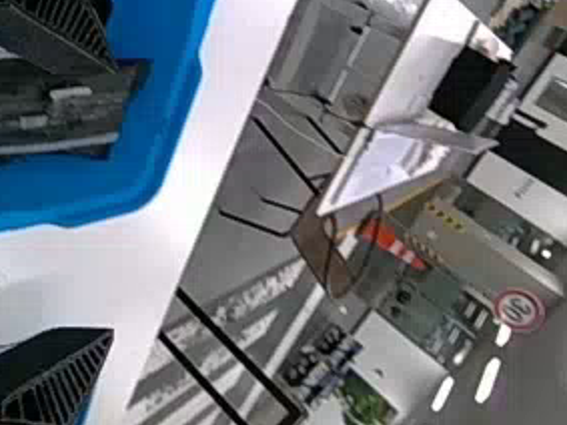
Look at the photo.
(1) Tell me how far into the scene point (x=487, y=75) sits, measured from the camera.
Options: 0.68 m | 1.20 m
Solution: 1.20 m
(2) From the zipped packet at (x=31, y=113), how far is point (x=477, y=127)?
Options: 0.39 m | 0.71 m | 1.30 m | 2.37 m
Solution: 1.30 m
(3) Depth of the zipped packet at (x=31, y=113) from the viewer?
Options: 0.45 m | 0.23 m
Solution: 0.23 m
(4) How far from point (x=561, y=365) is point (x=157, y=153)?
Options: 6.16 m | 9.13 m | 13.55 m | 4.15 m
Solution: 6.16 m
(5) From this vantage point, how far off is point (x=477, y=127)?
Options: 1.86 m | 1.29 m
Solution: 1.29 m
